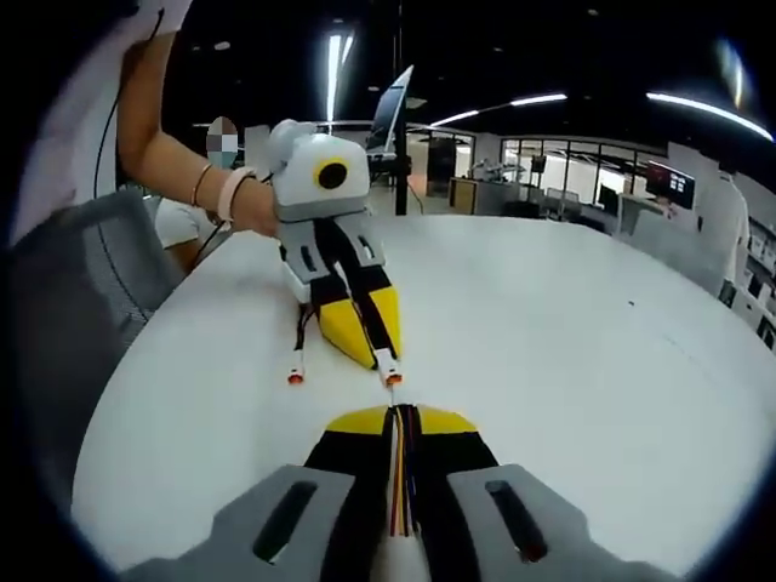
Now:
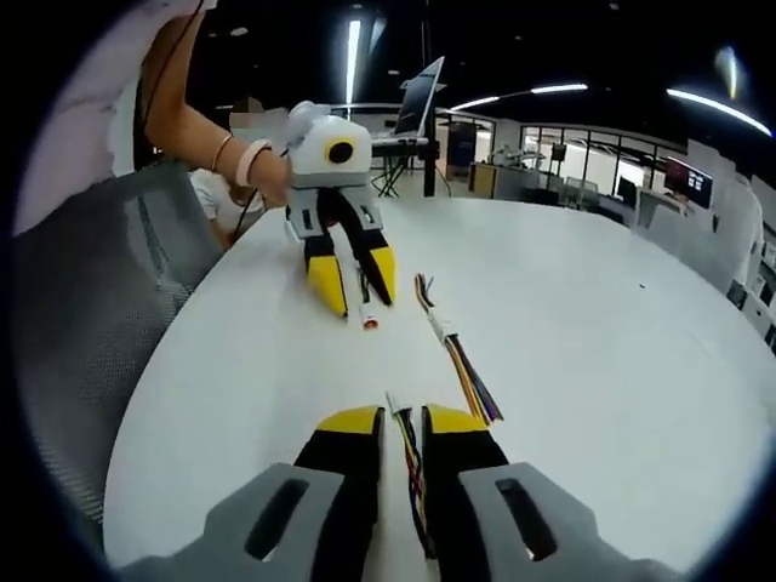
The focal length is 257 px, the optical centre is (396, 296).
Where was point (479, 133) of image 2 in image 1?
[459, 148]
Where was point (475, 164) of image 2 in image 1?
[456, 179]
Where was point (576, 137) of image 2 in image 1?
[556, 148]
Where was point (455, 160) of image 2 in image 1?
[435, 176]
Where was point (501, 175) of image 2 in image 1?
[481, 189]
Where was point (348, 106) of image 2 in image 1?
[329, 123]
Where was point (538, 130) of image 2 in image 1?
[518, 143]
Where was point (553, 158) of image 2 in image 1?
[533, 170]
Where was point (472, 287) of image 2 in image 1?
[427, 326]
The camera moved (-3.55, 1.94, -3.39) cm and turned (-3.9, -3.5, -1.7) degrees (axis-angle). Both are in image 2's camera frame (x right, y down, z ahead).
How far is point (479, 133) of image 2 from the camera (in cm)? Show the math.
In image 1: (459, 148)
Lens distortion: too large to triangulate
Depth by eye ≈ 509.0 cm
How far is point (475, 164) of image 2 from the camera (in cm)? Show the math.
In image 1: (456, 179)
Lens distortion: too large to triangulate
Depth by eye ≈ 436.0 cm
